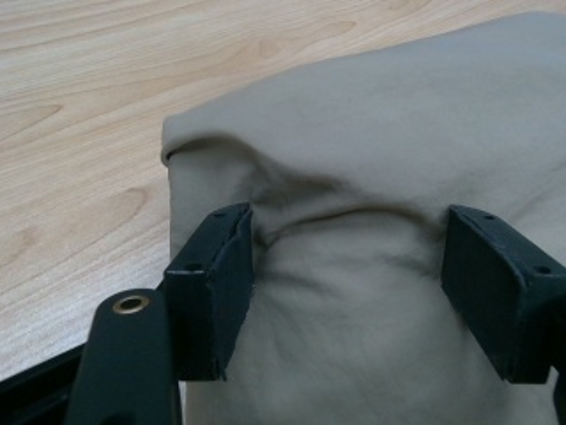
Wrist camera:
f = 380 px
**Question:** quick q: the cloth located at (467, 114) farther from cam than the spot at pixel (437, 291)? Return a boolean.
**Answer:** true

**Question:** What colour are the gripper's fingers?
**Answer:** Black

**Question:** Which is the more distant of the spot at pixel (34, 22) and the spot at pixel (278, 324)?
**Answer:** spot at pixel (34, 22)

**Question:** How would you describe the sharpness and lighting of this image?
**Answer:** The image is evenly lit and slightly soft, with a little graininess.

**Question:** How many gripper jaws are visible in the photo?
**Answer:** Two jaws

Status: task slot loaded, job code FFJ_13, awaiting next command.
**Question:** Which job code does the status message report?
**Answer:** The status message reports job code FFJ_13.

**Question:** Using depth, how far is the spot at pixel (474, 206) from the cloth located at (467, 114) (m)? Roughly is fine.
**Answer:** 0.03

